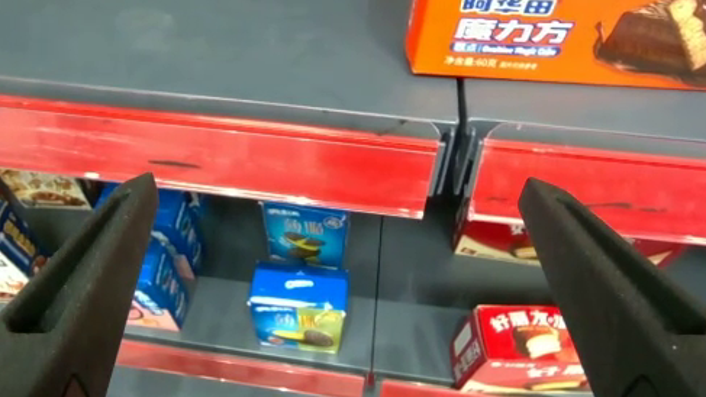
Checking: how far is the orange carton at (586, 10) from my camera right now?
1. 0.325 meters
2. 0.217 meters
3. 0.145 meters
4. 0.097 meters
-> 2.
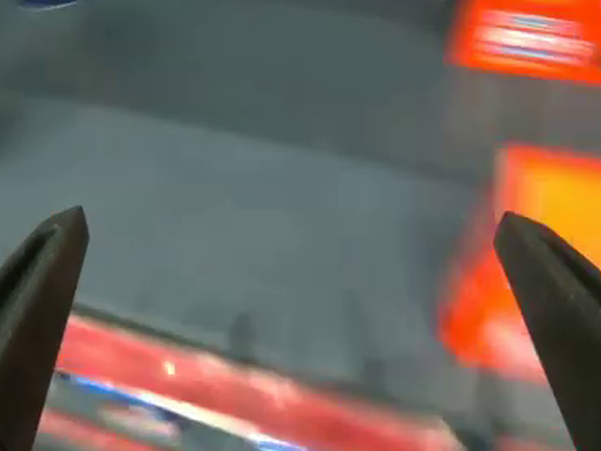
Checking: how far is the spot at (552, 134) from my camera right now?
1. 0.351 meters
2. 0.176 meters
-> 1.
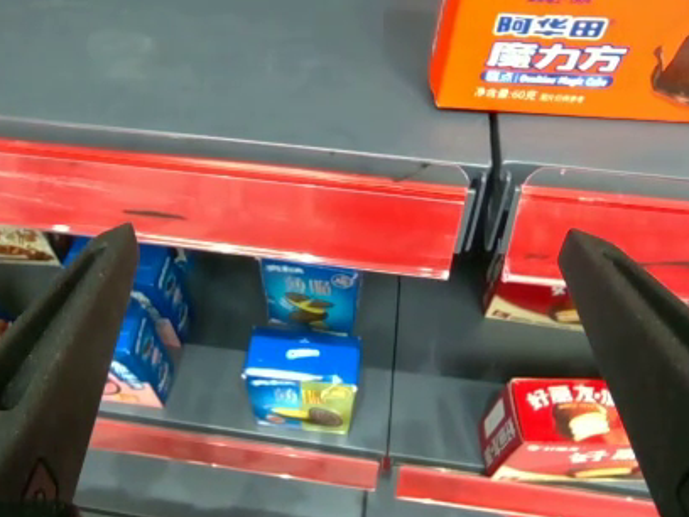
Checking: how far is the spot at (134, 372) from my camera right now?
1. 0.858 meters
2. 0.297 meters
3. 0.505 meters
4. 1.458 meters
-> 3.
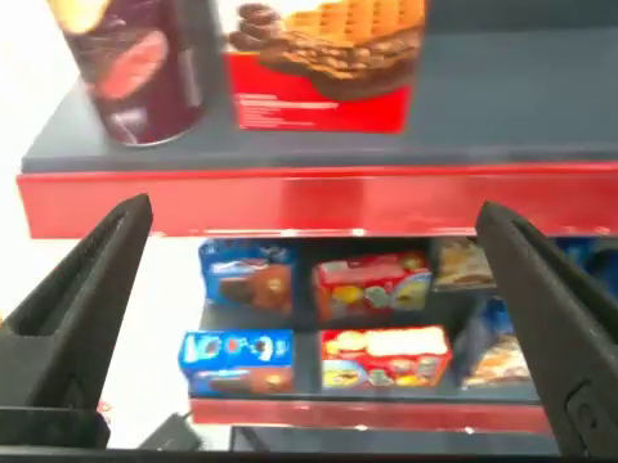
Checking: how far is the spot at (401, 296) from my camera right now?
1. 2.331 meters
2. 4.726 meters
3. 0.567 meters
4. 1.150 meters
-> 3.
